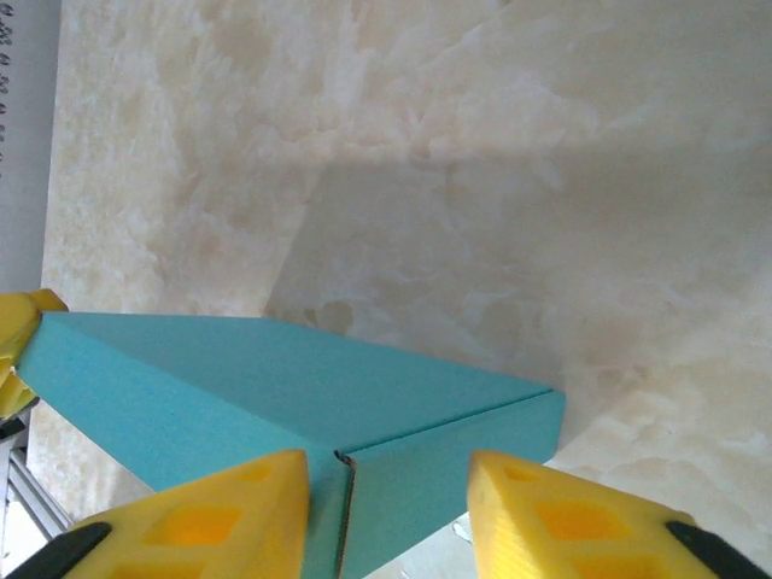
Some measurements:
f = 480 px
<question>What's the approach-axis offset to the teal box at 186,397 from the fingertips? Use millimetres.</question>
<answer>approximately 34 millimetres</answer>
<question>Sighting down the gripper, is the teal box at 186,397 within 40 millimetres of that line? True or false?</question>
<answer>false</answer>
